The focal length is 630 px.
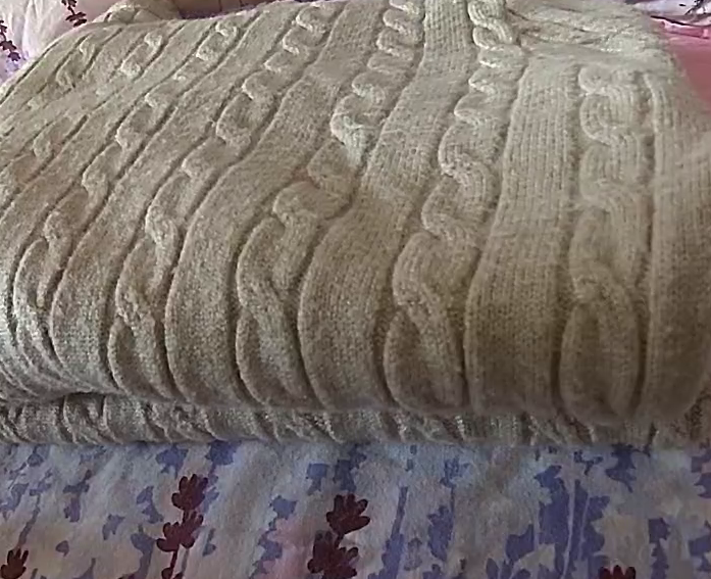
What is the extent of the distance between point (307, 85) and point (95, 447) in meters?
0.103

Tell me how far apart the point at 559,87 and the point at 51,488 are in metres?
0.156

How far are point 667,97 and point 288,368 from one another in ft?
0.335

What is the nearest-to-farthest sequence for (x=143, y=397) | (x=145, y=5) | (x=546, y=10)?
(x=143, y=397) → (x=546, y=10) → (x=145, y=5)

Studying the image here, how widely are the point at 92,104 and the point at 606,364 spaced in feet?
0.514

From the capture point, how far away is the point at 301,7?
0.204 metres

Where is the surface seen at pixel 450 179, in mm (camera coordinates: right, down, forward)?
(17, -21, 116)

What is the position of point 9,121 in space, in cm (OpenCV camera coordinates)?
(-11.2, -5.8, 17.5)

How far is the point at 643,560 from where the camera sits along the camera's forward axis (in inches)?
3.96

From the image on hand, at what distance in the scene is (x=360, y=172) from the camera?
122mm

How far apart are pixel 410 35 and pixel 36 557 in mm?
168

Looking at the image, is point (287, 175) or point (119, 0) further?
point (119, 0)

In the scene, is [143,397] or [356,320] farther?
[143,397]

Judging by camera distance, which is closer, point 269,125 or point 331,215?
point 331,215

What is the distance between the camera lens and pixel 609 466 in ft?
0.383

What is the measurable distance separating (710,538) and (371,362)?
74 millimetres

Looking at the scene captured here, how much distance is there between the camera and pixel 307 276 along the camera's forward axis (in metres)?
0.105

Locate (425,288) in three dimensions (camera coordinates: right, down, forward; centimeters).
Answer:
(1.1, 0.0, 10.0)

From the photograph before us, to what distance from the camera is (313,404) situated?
0.113 metres

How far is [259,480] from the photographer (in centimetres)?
12.9

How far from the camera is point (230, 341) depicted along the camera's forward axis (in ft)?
0.356

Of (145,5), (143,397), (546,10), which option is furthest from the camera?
(145,5)

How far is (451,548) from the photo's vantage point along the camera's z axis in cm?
11.0
